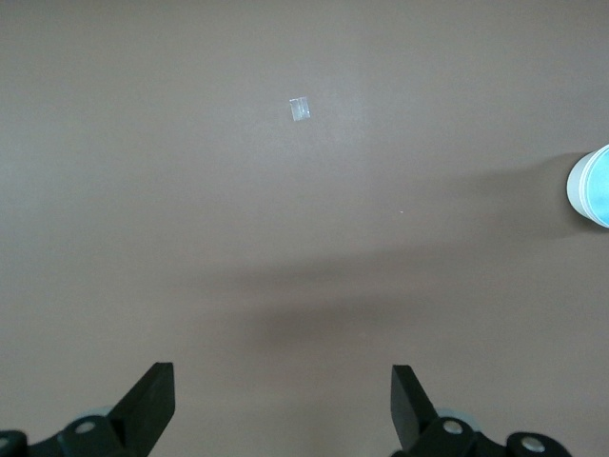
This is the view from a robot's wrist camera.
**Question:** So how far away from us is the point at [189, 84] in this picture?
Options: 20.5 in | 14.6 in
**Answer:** 20.5 in

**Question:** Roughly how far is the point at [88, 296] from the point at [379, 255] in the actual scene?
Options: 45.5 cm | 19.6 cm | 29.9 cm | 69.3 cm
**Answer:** 45.5 cm

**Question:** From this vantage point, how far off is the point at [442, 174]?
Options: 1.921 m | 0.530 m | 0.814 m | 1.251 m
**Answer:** 0.530 m

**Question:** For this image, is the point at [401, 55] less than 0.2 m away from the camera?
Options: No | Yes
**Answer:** No

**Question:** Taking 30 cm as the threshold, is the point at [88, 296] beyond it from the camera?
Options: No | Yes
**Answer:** Yes

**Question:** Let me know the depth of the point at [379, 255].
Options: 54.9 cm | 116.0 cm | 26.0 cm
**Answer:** 54.9 cm

